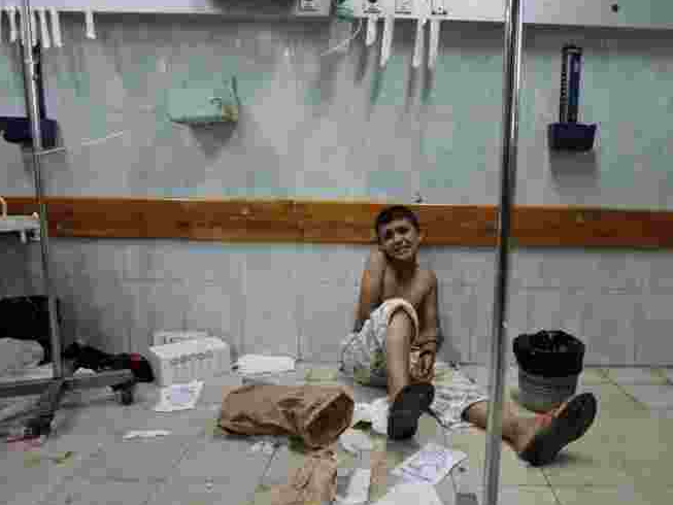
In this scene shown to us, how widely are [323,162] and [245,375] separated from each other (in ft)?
3.72

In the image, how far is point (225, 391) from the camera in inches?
89.6

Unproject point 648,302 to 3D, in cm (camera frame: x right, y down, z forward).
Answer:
(167, 27, 240)

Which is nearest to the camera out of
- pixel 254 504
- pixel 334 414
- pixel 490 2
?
pixel 254 504

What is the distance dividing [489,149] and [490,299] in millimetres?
767

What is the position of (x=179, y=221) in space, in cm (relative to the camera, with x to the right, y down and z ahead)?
(-78, -15, 265)

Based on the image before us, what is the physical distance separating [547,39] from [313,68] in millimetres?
1168

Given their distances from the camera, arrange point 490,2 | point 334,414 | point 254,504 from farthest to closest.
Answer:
point 490,2, point 334,414, point 254,504

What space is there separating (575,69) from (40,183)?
7.59 feet

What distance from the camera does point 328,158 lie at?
2551 mm

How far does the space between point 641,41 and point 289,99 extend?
70.2 inches

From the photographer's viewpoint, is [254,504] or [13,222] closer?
[254,504]

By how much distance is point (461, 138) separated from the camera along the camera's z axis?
246cm

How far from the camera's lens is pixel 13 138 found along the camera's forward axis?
8.63 feet

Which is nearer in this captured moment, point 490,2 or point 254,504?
point 254,504

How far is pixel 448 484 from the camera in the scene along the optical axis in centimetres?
143

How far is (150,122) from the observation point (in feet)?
8.68

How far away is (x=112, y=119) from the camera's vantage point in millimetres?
2667

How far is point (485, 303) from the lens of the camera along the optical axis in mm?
2482

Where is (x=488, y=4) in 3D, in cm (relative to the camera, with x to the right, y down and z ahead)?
(72, -116, 229)

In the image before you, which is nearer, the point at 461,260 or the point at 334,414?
the point at 334,414

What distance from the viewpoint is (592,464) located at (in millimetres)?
1532

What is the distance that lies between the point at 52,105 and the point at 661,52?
305 cm
